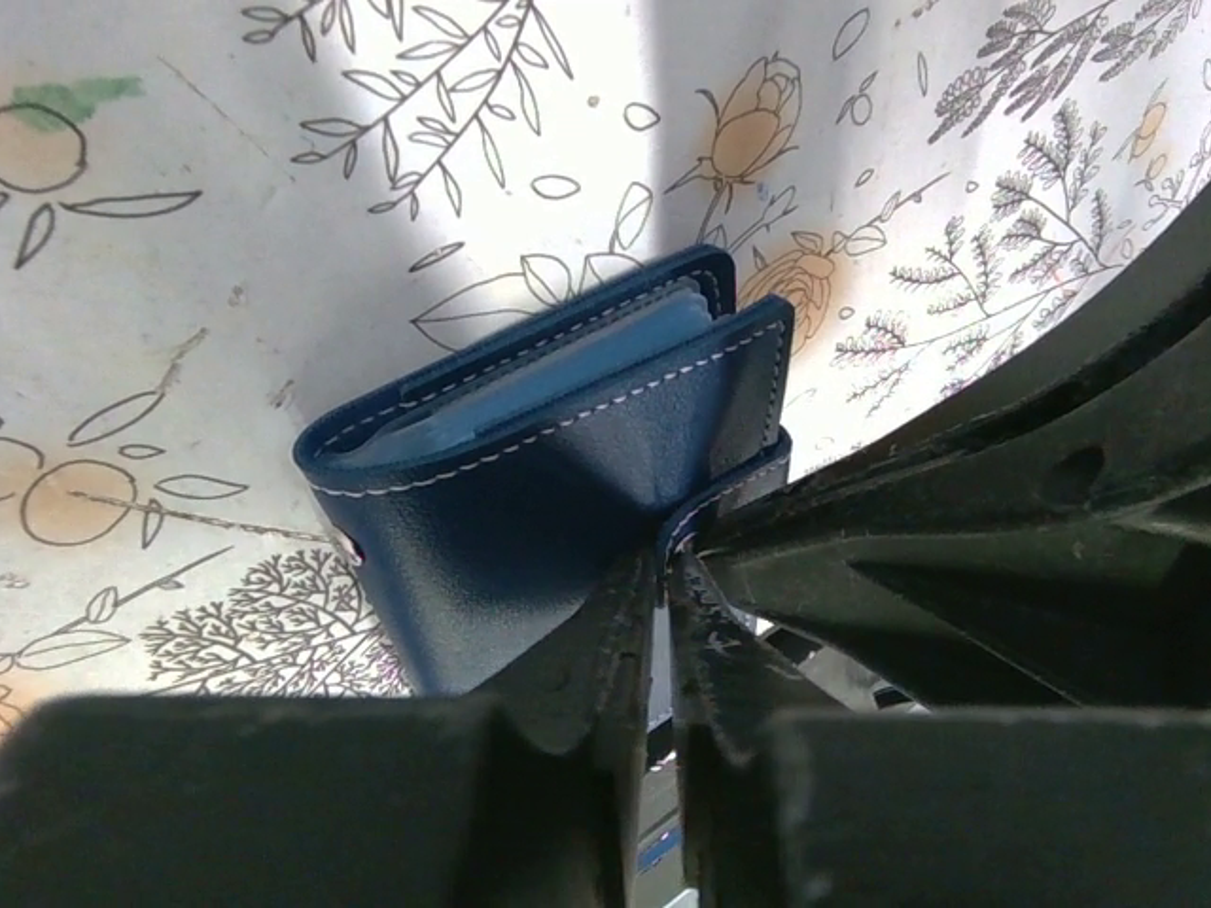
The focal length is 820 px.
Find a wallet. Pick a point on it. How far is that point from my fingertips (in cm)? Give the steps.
Where the fingertips would meet: at (654, 565), depth ~ 14.9 cm
Wallet: at (553, 453), depth ~ 11.9 cm
Forward = object depth - fingertip depth = 11.9 - 14.9 = -3.0 cm
Right of the fingertips ~ -1.4 cm
Down from the fingertips ~ -2.0 cm
Distance = sqrt(forward**2 + right**2 + down**2) = sqrt((-3.0)**2 + (-1.4)**2 + (-2.0)**2) = 3.9 cm
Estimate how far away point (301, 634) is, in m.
0.131
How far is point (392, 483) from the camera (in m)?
0.106
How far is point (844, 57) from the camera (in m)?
0.128
